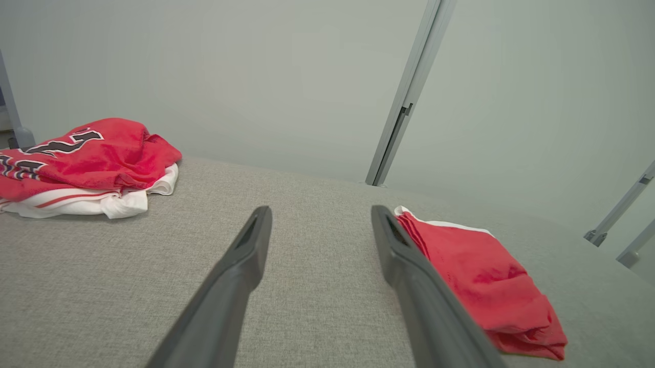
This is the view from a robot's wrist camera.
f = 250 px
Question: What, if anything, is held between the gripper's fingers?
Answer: Nothing

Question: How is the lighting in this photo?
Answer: The scene is evenly and brightly lit, with only soft shadows.

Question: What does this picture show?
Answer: Two open gripper fingers reach over a grey surface with a crumpled red and white garment with black lettering on the left and a folded red cloth item on the right, in front of pale panels with metal frames.

Question: what depth is the garment near (476, 276) at
Use meters. Roughly is fine. Number only.
Answer: 0.23

